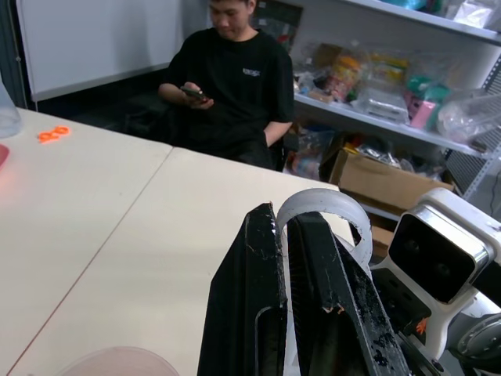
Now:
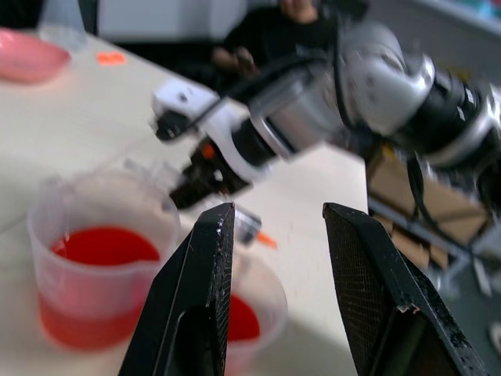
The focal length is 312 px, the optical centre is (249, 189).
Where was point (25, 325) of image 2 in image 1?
out of view
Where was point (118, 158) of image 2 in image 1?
[91, 266]
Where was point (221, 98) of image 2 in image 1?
moved
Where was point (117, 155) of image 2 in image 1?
[88, 262]
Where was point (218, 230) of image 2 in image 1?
on the gripper
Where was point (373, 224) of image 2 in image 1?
on the gripper
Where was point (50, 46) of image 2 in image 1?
out of view
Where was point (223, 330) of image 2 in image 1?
on the gripper
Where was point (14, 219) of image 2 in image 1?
out of view
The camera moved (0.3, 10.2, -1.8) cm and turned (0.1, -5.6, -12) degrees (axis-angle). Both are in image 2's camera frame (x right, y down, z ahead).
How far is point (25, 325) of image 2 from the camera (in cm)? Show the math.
In image 1: out of view, so can't triangulate
Estimated depth ≈ 23.7 cm
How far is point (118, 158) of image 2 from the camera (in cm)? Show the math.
In image 1: (91, 266)
Lens distortion: small
With the camera's turn undone = (91, 266) rotated by (-0.1, 5.6, 12) degrees = (116, 233)
Parallax in y = 233 - 158 = 75 px
Pixels from centre = 233 - 189 = 44 px
Depth = (focal length · move down - pixels from centre · move ahead) / parallax = (312 · 10.2 - 44 · (-1.8)) / 75 = (3182.4 - (-79.2)) / 75 = 3261.6 / 75 = 43.5 cm
